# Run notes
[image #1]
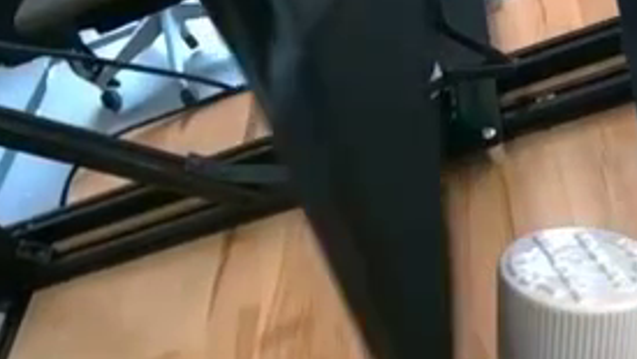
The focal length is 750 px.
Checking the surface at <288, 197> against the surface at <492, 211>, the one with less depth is the surface at <492, 211>.
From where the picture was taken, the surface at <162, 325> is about 57.4 cm away.
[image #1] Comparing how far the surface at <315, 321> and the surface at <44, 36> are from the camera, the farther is the surface at <44, 36>.
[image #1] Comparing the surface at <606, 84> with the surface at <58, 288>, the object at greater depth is the surface at <58, 288>.
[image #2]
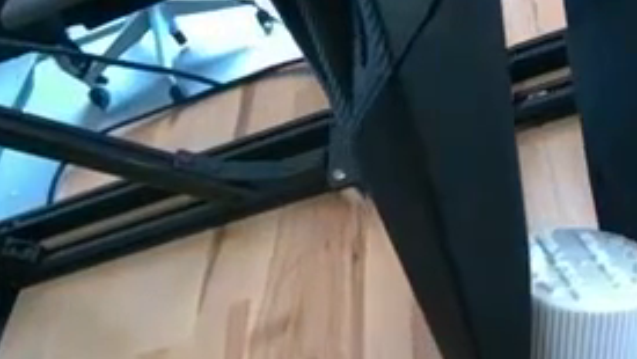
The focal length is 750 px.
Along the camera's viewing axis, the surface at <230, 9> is 282.8 cm out.
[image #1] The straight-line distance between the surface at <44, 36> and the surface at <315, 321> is 59.5 cm.
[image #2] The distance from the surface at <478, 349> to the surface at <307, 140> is 53.5 cm.
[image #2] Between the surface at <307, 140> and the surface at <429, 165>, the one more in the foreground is the surface at <429, 165>.
